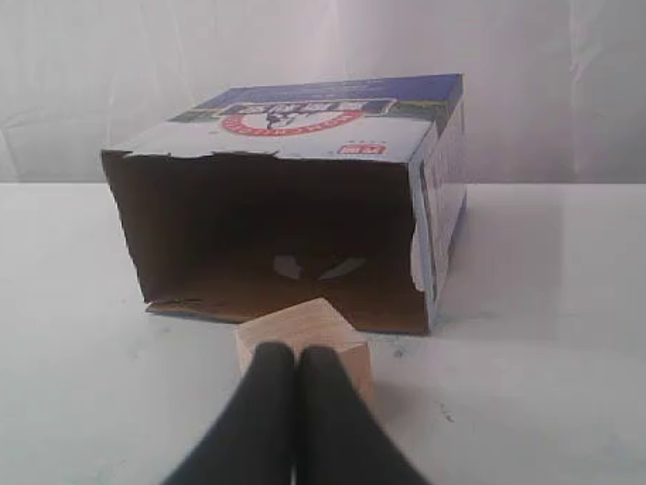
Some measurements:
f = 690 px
Relative to the camera, point (134, 194) is deeper than point (284, 406) by 0.43 metres.
The box at (311, 136) lies at roughly 0.50 metres from the camera.
A straight line from the box at (311, 136) to point (296, 349) would be 0.17 metres long.
Comparing point (310, 255) and point (342, 313), the smaller distance from the camera belongs to point (342, 313).
Judging by eye, point (429, 250) is 0.48 metres from the camera.
In the real scene, point (429, 250) and point (310, 255) are separated by 0.16 metres, point to point.
Measured from the camera, point (55, 410) is 0.46 metres away.
The 3D distance between point (134, 194) and point (55, 410) comes to 0.16 metres.
